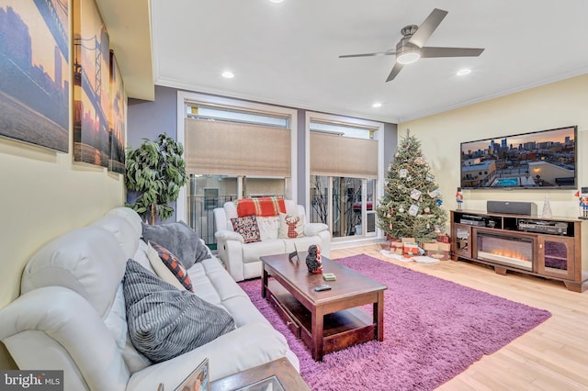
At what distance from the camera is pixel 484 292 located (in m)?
2.87

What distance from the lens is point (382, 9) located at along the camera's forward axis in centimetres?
216

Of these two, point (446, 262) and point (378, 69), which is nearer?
point (378, 69)

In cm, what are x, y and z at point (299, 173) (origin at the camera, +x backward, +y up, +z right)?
(-466, 40, 9)

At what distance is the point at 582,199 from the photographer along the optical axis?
3.10m

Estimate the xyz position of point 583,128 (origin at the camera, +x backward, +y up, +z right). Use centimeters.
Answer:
(-324, 84, 362)

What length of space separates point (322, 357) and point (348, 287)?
488mm

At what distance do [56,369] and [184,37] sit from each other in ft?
9.24

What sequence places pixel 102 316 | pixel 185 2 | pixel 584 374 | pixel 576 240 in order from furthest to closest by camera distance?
pixel 576 240
pixel 185 2
pixel 584 374
pixel 102 316

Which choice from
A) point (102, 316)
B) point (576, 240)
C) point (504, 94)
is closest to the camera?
point (102, 316)

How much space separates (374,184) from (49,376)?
5541 millimetres

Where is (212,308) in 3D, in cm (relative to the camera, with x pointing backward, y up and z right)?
(-116, -51, -36)

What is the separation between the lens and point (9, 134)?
70cm

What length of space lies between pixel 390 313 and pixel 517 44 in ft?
9.90

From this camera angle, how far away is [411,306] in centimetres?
252

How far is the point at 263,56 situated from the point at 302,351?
2.93 m

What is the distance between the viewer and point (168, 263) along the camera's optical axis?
1678 millimetres

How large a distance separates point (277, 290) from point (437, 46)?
10.1ft

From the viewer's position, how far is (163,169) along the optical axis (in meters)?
3.37

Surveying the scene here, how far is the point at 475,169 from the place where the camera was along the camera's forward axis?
4281mm

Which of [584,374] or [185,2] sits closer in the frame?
[584,374]

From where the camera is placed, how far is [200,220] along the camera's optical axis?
13.5 feet

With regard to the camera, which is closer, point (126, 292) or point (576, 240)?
point (126, 292)
